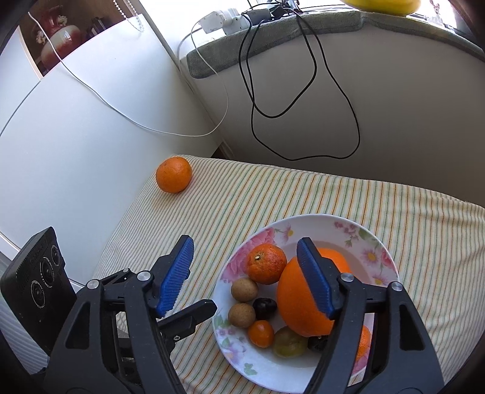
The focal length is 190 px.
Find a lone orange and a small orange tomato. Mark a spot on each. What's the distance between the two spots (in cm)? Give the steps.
Lone orange: pixel (173, 174), depth: about 30.5 cm
Small orange tomato: pixel (261, 333), depth: about 12.8 cm
Offset across the image: about 20.5 cm
Depth offset = 30.5 - 12.8 = 17.7 cm
Distance = sqrt(offset across the image^2 + depth offset^2) = sqrt(20.5^2 + 17.7^2) = 27.1 cm
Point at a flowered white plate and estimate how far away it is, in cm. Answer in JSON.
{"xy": [376, 242], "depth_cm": 13.1}
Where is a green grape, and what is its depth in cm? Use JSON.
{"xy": [289, 344], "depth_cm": 11.1}
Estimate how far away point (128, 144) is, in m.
0.364
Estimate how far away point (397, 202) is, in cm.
16.5
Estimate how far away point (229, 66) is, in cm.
34.3
